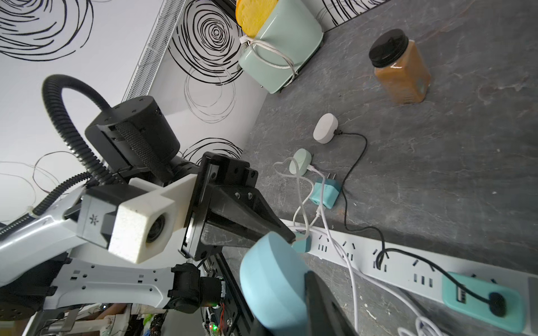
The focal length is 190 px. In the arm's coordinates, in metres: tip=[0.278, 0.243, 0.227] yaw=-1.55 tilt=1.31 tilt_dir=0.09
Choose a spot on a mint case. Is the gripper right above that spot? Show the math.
Mint case: at (301, 160)
Going straight down, the gripper lands at: (269, 274)
Error right in the picture: about 0.023 m
Error up in the picture: about 0.290 m
Picture right, in the arm's axes = (cos(yaw), sin(yaw)) = (cos(-1.55), sin(-1.55)) = (0.021, -1.000)
Picture up, in the arm's axes = (-sin(yaw), cos(yaw)) = (1.000, 0.021)
Move = error right * picture right + error up * picture up = 0.023 * (0.021, -1.000) + 0.290 * (1.000, 0.021) = (0.290, -0.017) m
Goal = tip + move = (0.278, 0.243) + (0.290, -0.017) = (0.568, 0.226) m
Length of the move = sqrt(0.290^2 + (-0.017)^2) = 0.290 m
Lined up (within 0.02 m)? 0.290 >= 0.02, so no
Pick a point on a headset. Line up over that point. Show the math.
Headset: at (273, 285)
Going straight down, the gripper lands at: (269, 274)
Error right in the picture: about 0.007 m
Error up in the picture: about -0.012 m
Picture right, in the arm's axes = (cos(yaw), sin(yaw)) = (cos(-1.55), sin(-1.55)) = (0.021, -1.000)
Picture up, in the arm's axes = (-sin(yaw), cos(yaw)) = (1.000, 0.021)
Move = error right * picture right + error up * picture up = 0.007 * (0.021, -1.000) + (-0.012) * (1.000, 0.021) = (-0.012, -0.007) m
Goal = tip + move = (0.278, 0.243) + (-0.012, -0.007) = (0.266, 0.236) m
Length of the move = sqrt((-0.012)^2 + (-0.007)^2) = 0.014 m
Already lined up (within 0.02 m)? 0.014 < 0.02, so yes
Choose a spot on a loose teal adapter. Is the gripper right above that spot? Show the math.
Loose teal adapter: at (331, 196)
Going straight down, the gripper lands at: (269, 274)
Error right in the picture: about 0.063 m
Error up in the picture: about 0.183 m
Picture right, in the arm's axes = (cos(yaw), sin(yaw)) = (cos(-1.55), sin(-1.55)) = (0.021, -1.000)
Picture up, in the arm's axes = (-sin(yaw), cos(yaw)) = (1.000, 0.021)
Move = error right * picture right + error up * picture up = 0.063 * (0.021, -1.000) + 0.183 * (1.000, 0.021) = (0.184, -0.059) m
Goal = tip + move = (0.278, 0.243) + (0.184, -0.059) = (0.462, 0.184) m
Length of the move = sqrt(0.184^2 + (-0.059)^2) = 0.193 m
Lined up (within 0.02 m)? 0.193 >= 0.02, so no
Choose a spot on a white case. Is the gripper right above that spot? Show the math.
White case: at (326, 132)
Going straight down, the gripper lands at: (269, 274)
Error right in the picture: about 0.088 m
Error up in the picture: about 0.330 m
Picture right, in the arm's axes = (cos(yaw), sin(yaw)) = (cos(-1.55), sin(-1.55)) = (0.021, -1.000)
Picture up, in the arm's axes = (-sin(yaw), cos(yaw)) = (1.000, 0.021)
Move = error right * picture right + error up * picture up = 0.088 * (0.021, -1.000) + 0.330 * (1.000, 0.021) = (0.332, -0.081) m
Goal = tip + move = (0.278, 0.243) + (0.332, -0.081) = (0.610, 0.162) m
Length of the move = sqrt(0.332^2 + (-0.081)^2) = 0.342 m
Lined up (within 0.02 m)? 0.342 >= 0.02, so no
